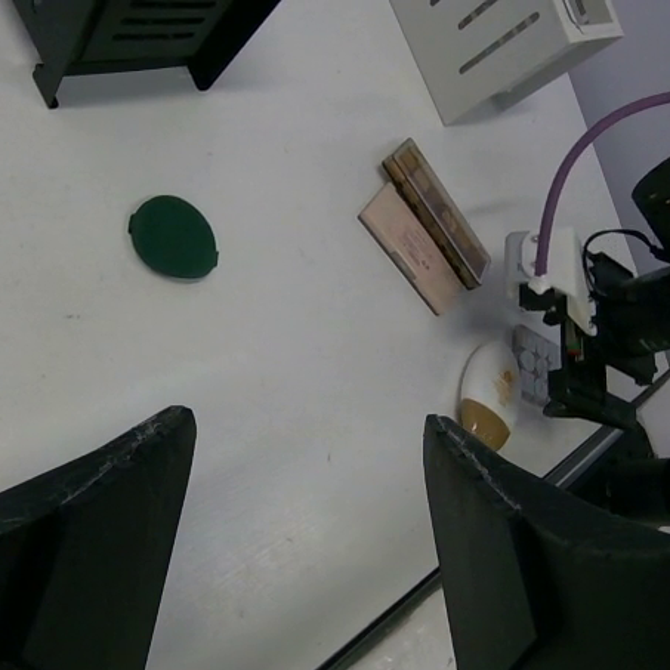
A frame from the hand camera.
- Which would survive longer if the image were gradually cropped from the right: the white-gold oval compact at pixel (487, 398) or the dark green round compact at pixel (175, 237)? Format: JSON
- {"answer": "the dark green round compact"}
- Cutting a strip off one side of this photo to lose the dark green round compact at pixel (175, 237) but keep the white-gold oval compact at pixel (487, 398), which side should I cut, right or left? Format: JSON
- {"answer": "left"}
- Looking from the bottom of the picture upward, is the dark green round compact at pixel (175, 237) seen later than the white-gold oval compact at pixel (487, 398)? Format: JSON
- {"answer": "yes"}
